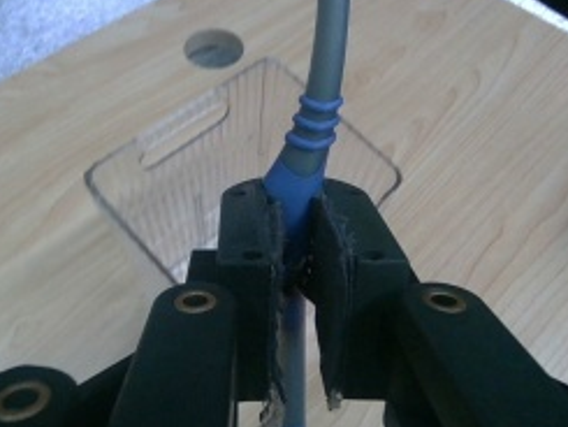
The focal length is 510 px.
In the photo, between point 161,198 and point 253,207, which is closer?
point 253,207

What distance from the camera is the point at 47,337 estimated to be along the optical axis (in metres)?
0.279

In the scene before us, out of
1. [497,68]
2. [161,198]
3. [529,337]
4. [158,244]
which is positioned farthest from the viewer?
[497,68]

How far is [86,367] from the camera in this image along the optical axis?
0.894 feet

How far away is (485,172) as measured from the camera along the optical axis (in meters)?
0.373

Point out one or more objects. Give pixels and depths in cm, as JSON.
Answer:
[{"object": "toothbrush", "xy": [311, 131], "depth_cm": 9.5}]

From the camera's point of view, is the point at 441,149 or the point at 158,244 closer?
the point at 158,244

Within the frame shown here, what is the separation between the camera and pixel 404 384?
0.076 meters

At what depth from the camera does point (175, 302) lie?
7.3 cm

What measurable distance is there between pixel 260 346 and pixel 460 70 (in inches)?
15.78

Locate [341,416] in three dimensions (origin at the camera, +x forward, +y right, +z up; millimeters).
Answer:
(274, 30, -109)

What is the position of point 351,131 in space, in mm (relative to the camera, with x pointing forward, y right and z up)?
(237, 31, 38)

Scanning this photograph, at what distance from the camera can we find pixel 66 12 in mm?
1320

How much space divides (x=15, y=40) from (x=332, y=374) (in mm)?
1443

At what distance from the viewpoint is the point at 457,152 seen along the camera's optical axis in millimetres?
381

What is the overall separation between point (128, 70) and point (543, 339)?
1.143 ft

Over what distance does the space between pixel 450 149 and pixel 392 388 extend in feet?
1.074

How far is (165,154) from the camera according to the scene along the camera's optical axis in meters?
0.233
